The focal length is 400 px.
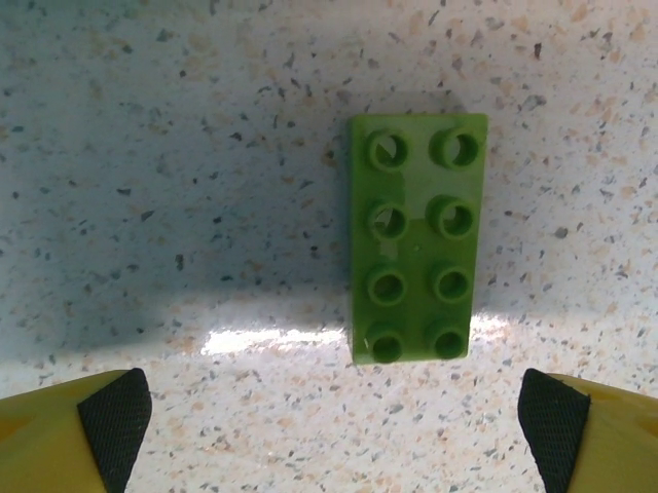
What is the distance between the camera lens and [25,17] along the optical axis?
0.284 ft

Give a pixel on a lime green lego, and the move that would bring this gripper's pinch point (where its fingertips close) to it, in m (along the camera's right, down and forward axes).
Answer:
(416, 238), offset (0.020, -0.036, 0.005)

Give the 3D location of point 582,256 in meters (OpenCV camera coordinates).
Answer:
(0.072, 0.003, 0.113)

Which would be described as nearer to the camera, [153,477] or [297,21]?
[297,21]

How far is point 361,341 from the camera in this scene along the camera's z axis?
0.103 m

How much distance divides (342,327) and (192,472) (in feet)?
0.220

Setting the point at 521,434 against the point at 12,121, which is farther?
the point at 521,434

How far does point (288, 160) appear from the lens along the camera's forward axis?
0.326 feet

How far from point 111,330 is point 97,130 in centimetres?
5.2

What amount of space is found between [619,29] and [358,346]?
102mm

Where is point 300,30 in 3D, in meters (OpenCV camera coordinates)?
(-0.006, -0.050, 0.091)

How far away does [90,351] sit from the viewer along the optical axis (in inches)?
4.29

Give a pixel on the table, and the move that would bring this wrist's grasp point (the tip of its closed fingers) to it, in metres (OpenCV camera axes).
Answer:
[154,154], offset (-0.043, -0.056, 0.003)

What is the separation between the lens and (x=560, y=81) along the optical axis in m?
0.099

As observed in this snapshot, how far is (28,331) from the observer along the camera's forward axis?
10.6 cm

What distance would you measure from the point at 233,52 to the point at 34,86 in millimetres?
46

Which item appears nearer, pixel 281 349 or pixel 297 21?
pixel 297 21

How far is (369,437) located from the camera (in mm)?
124

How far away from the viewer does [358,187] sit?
9.5 cm
